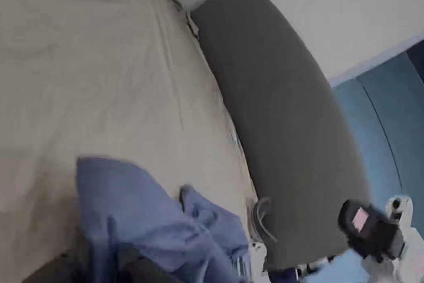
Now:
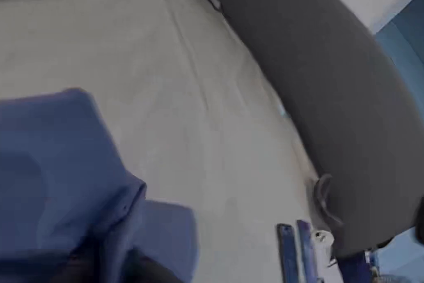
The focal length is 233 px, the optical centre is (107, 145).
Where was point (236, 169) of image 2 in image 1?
[196, 173]
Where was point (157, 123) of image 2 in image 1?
[150, 128]
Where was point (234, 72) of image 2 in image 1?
[201, 95]
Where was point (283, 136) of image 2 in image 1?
[232, 155]
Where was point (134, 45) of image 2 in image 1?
[136, 62]
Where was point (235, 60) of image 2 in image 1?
[203, 85]
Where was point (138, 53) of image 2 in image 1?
[139, 70]
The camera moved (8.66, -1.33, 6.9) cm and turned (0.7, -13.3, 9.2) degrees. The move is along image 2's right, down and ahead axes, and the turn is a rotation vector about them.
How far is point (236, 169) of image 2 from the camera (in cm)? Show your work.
Same point in image 1: (196, 173)
Lens distortion: too large to triangulate
Estimated depth ≈ 32.6 cm
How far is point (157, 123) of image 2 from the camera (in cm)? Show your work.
Same point in image 1: (150, 128)
Lens distortion: small
Without the rotation = (150, 128) rotated by (-0.7, 13.3, -9.2) degrees = (206, 118)
Parallax in x = 206 − 157 = 49 px
Pixels from centre = 206 − 107 = 99 px
Depth = (focal length × move right − pixels from centre × move ahead) ÷ parallax = (233 × 8.66 − 99 × 6.9) ÷ 49 = (2017.78 − 683.1) ÷ 49 = 1334.68 ÷ 49 = 27.2 cm
